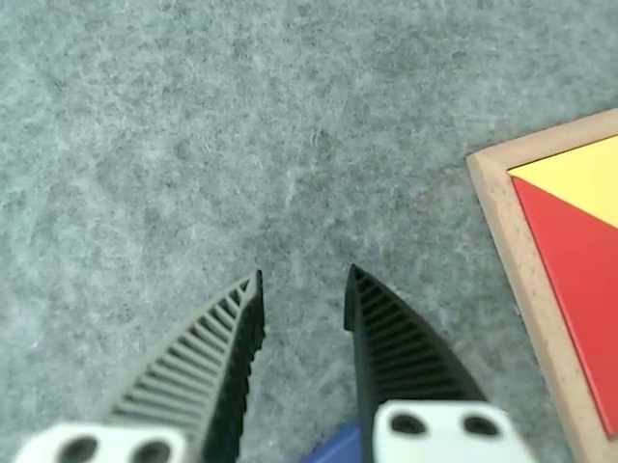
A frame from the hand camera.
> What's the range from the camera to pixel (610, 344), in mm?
roughly 147 mm
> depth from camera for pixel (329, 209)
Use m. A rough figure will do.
roughly 0.16 m
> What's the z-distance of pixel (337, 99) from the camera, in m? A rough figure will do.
roughly 0.16 m
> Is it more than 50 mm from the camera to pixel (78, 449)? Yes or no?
yes
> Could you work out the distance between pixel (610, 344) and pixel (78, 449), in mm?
roughly 159 mm
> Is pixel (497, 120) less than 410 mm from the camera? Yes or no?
yes
